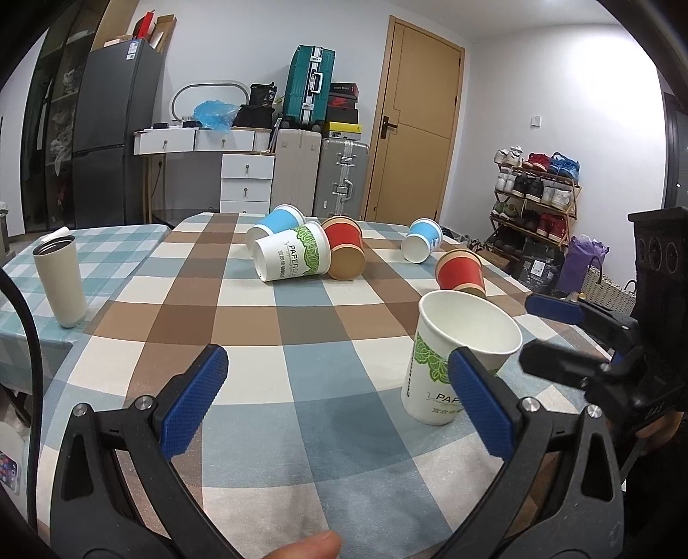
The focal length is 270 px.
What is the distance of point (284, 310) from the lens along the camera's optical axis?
294mm

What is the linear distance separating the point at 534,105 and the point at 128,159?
3419 millimetres

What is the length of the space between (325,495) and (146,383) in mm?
164

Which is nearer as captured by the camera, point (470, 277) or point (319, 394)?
point (319, 394)

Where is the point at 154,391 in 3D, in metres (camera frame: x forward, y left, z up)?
(0.158, 0.147, -0.096)

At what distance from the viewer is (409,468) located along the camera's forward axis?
0.452 feet

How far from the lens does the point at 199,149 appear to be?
146.7 centimetres

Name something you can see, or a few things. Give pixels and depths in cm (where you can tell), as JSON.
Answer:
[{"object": "blue cup", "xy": [276, 224], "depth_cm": 39.8}, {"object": "beige tumbler", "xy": [60, 280]}, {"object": "red cup", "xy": [344, 249], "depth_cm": 35.8}, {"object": "white-green cup", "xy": [291, 255], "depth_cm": 32.8}]

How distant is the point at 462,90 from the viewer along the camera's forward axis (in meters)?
2.38

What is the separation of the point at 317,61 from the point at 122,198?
1.74 m

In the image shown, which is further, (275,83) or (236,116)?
(275,83)

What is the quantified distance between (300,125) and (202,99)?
0.95 m

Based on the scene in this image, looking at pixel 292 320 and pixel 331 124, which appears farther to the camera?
pixel 331 124

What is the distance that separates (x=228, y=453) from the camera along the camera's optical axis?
0.430ft

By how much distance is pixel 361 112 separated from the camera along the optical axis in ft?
7.18

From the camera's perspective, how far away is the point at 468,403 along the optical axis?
8.5 cm

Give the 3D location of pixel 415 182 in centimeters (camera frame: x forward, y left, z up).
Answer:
(265.8, -84.1, 95.8)

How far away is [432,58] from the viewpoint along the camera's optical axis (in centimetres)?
212.0
